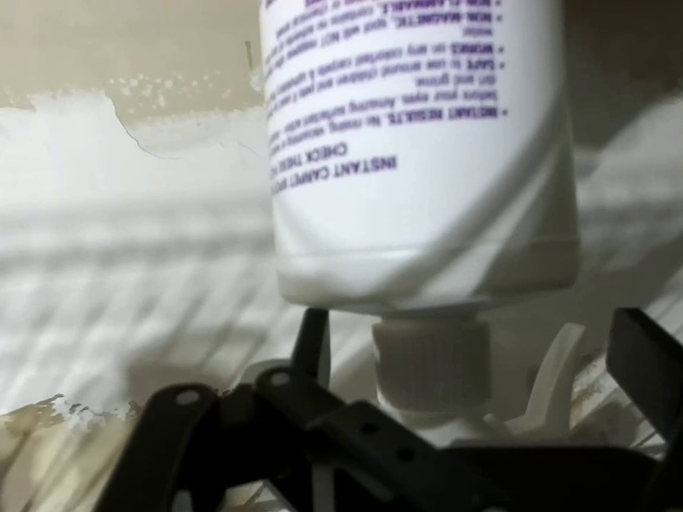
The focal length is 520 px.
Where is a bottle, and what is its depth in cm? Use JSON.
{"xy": [422, 187], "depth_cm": 10.3}
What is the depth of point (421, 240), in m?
0.103
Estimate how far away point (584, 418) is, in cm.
38.6
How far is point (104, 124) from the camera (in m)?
0.351
